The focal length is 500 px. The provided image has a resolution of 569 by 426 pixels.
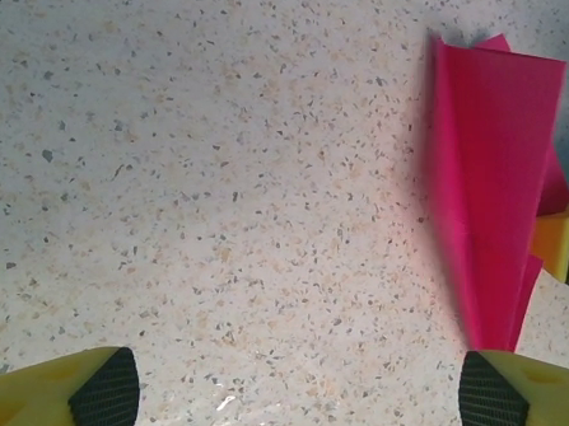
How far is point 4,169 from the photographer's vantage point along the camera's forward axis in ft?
0.558

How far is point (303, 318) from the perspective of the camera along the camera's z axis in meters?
0.225

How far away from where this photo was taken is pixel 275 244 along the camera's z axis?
0.219 m

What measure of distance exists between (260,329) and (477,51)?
176 millimetres

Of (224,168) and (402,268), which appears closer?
(224,168)

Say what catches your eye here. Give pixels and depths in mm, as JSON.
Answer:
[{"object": "paper plane", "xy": [497, 179], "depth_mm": 250}]

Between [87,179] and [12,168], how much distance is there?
2.5 cm

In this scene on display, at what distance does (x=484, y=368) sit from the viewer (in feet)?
0.272

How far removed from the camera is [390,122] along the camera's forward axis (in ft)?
0.817

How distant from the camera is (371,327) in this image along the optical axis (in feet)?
0.796

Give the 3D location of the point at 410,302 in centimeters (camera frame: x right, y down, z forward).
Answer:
(6.4, 4.5, 25.5)

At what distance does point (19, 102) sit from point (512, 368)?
17.1 cm

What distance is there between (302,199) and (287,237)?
0.019 metres

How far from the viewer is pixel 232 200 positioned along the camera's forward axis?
20.9 cm

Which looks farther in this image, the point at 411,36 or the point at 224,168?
the point at 411,36

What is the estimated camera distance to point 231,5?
0.209 metres

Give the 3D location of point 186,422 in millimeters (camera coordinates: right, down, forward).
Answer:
(-39, 83, 200)

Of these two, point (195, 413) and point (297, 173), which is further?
point (297, 173)
